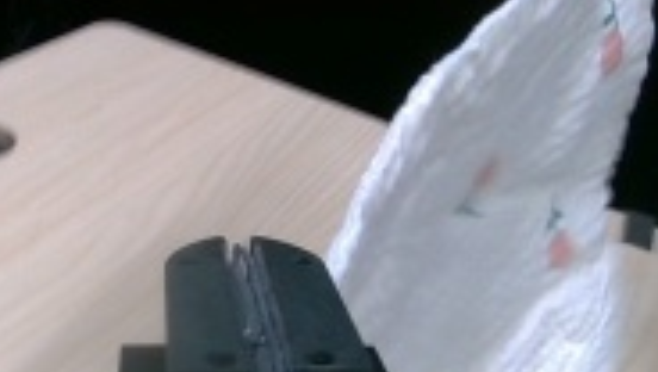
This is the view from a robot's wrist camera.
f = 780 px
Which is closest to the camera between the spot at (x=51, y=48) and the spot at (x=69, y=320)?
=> The spot at (x=69, y=320) is nearer.
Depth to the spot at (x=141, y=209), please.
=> The depth is 51.3 cm.
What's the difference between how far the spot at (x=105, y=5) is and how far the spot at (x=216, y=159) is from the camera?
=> 71.8 cm behind.
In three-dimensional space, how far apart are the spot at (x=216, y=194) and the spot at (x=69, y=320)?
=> roughly 16.4 cm
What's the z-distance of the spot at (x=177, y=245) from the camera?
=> Maybe 48.9 cm.
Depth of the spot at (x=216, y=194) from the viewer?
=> Depth: 54.8 cm.
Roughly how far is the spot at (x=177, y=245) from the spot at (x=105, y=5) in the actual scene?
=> They're about 93.2 cm apart.
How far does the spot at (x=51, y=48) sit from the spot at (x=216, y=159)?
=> About 22.5 cm, straight-line.
